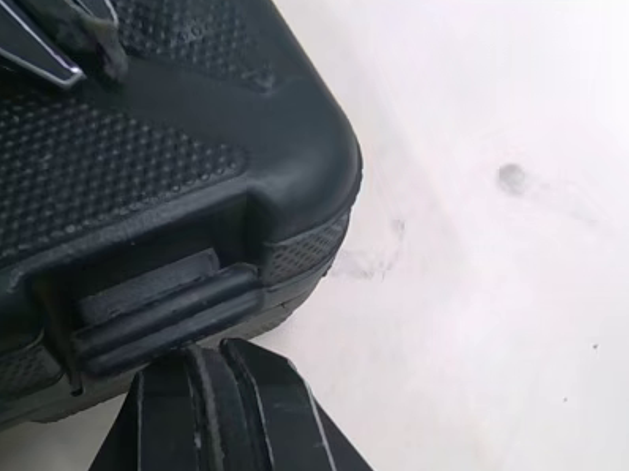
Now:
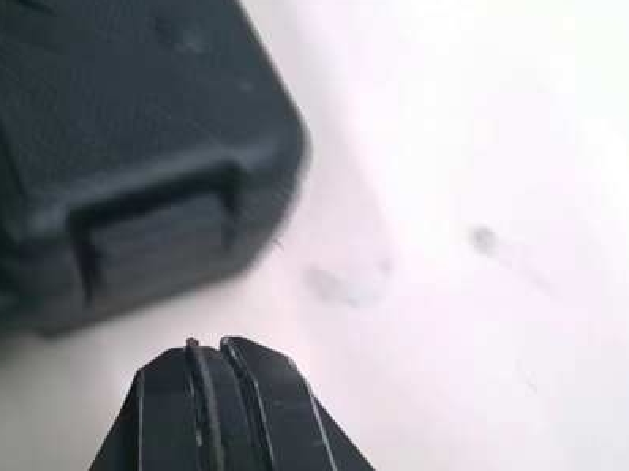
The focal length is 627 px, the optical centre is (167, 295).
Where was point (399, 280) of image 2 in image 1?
[416, 241]
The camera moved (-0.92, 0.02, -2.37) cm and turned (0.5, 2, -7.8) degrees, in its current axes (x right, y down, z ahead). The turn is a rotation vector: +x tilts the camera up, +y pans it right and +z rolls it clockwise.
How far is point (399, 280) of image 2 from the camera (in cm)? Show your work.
Same point in image 1: (416, 241)
Lens distortion: small
Corrected for the turn = (416, 241) rotated by (-0.5, -2, 7.8) degrees = (396, 280)
Disparity in x = 396 - 399 = -3 px, too small to triangulate
Depth by eye: about 17.0 cm
